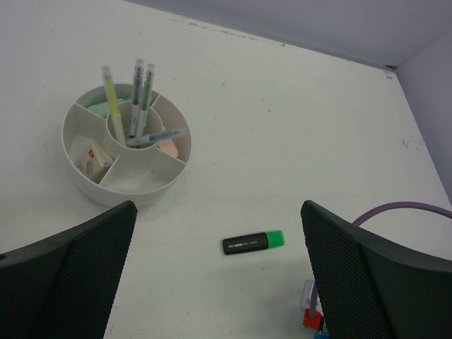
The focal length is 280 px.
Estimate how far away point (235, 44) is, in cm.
60.2
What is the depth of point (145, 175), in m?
0.383
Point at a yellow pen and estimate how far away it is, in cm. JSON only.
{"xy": [109, 85], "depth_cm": 27.3}
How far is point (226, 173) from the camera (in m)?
0.473
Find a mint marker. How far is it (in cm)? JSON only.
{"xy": [258, 241], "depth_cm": 43.3}
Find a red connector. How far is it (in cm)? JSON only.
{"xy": [313, 323], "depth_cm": 33.8}
